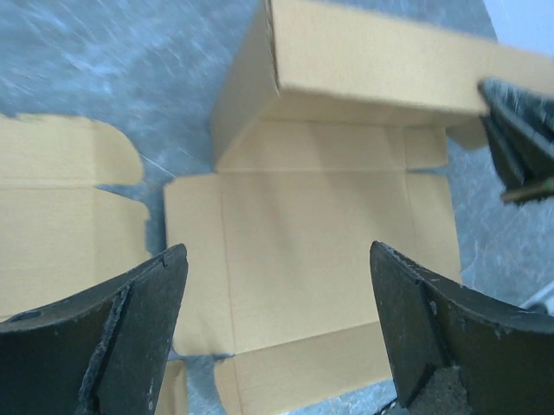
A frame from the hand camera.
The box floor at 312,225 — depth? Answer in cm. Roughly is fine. Somewhere near 38 cm.
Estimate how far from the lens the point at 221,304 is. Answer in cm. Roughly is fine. Somewhere near 33 cm.
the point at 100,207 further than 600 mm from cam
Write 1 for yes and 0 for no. 0
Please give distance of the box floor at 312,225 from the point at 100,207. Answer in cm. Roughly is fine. I'd say 21 cm.
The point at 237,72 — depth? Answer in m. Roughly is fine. Close to 0.25 m.
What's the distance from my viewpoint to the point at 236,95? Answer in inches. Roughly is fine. Around 10 in.
